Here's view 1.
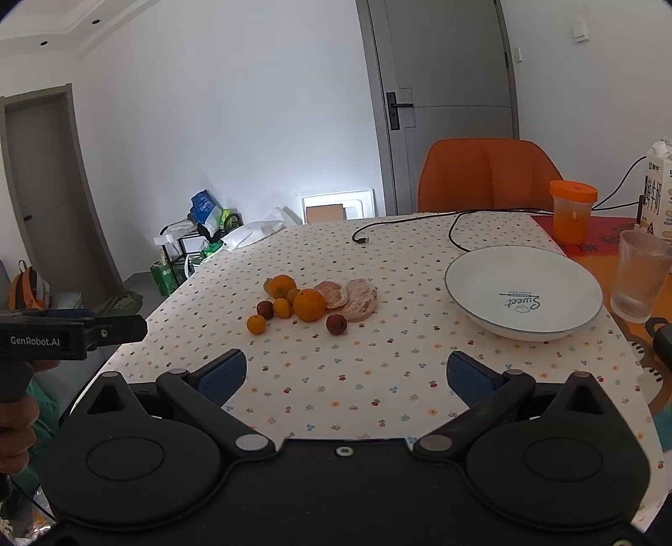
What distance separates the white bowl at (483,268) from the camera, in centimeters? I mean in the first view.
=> 41.1 cm
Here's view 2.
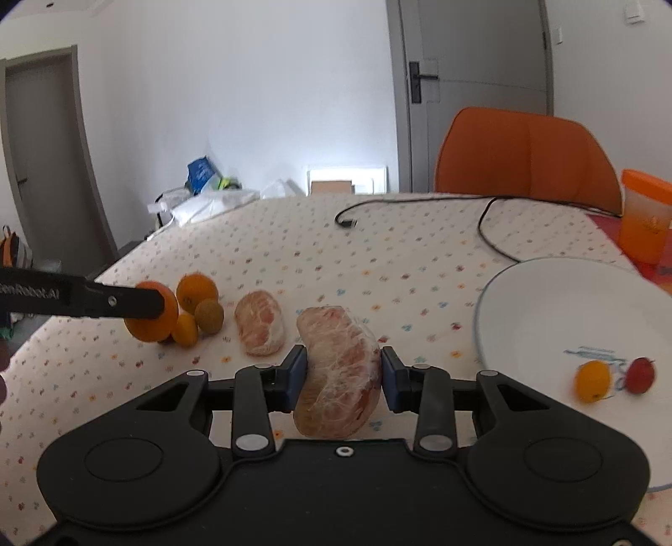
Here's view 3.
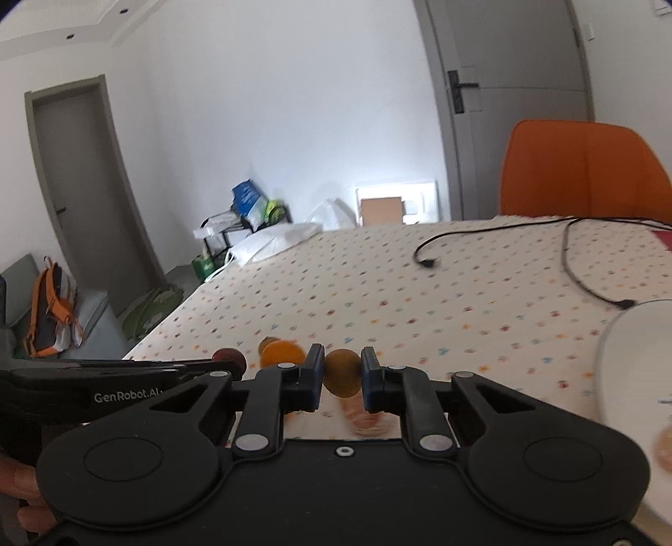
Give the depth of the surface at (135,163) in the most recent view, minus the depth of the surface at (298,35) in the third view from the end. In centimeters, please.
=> 72.4 cm
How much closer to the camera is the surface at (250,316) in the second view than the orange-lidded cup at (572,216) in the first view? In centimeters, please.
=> 22.8 cm
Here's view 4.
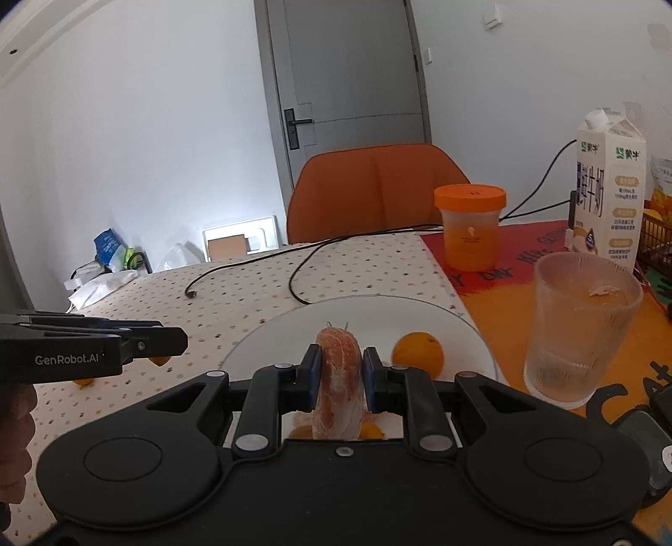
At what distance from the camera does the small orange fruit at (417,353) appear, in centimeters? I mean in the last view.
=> 21.8 cm
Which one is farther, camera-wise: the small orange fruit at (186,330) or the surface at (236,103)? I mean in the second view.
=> the surface at (236,103)
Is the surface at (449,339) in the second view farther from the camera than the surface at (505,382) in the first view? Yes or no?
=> yes
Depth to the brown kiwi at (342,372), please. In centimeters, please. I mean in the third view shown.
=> 12.5 cm
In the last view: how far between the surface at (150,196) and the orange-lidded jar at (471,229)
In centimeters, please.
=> 193.6 cm
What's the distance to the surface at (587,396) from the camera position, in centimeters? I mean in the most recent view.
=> 17.6 cm
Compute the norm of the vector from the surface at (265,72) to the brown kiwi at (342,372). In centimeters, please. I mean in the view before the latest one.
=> 200.3 cm
